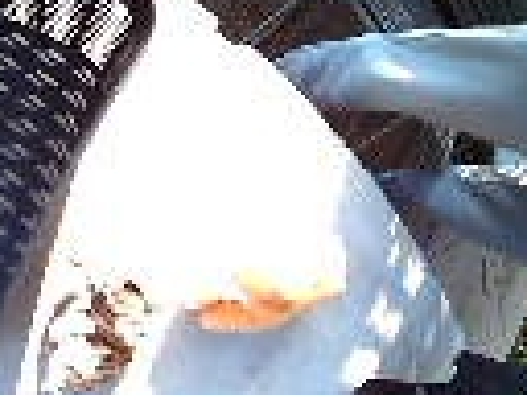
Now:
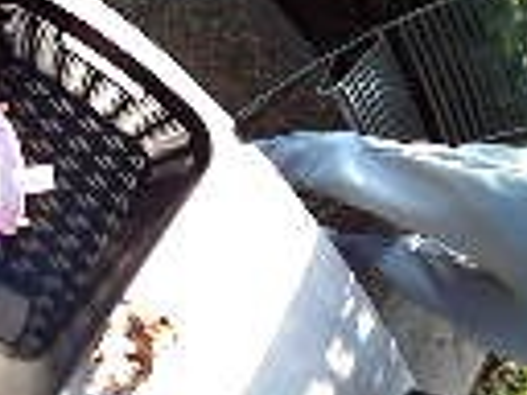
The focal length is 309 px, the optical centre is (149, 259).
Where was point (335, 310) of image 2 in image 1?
[378, 261]
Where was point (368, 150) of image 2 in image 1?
[402, 42]
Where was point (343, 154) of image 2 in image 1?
[372, 52]
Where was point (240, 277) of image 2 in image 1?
[251, 221]
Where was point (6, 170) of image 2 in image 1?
out of view
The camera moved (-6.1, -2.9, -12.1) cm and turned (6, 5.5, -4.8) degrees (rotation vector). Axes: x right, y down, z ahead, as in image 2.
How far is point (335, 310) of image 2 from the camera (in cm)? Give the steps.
Match in image 1: (378, 261)
Lens distortion: too large to triangulate
Depth ≈ 60.7 cm
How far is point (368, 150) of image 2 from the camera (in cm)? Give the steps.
Match in image 1: (402, 42)
Lens distortion: too large to triangulate
Depth ≈ 50.3 cm
